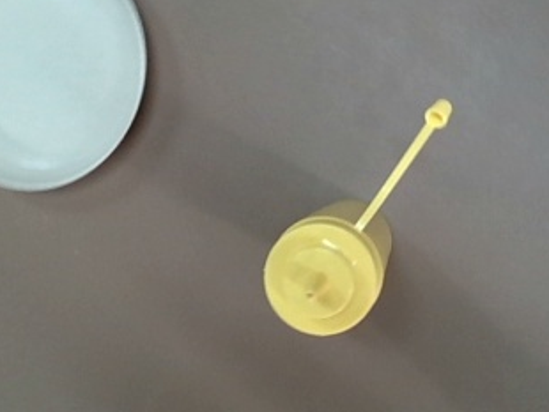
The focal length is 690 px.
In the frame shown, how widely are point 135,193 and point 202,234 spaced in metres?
0.07

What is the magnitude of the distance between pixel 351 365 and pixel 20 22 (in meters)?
0.39

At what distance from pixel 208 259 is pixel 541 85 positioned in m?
0.28

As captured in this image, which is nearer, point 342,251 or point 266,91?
point 342,251

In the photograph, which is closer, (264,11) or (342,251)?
(342,251)

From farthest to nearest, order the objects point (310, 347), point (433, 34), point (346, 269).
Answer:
point (310, 347), point (433, 34), point (346, 269)

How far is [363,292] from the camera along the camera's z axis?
35.8cm

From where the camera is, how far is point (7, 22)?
1.850 feet

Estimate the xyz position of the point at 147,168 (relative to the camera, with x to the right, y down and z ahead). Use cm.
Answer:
(-10.3, -3.0, 55.7)

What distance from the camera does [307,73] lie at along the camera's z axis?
1.719 ft

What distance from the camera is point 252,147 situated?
53.7cm

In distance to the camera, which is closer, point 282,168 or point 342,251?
point 342,251

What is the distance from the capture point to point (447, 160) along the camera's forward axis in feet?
1.67

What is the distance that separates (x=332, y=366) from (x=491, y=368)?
0.12m

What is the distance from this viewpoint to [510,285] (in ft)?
1.66

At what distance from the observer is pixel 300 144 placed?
20.84 inches

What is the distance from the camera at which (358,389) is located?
537 mm

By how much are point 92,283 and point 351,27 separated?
0.30 m

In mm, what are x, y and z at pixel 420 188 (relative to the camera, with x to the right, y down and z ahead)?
(109, -13, 514)

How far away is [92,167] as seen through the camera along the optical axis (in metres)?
0.54

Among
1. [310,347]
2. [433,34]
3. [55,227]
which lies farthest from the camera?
[55,227]

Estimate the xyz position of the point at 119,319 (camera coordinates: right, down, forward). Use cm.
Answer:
(-13.0, 9.5, 57.3)

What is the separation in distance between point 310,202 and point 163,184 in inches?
4.75
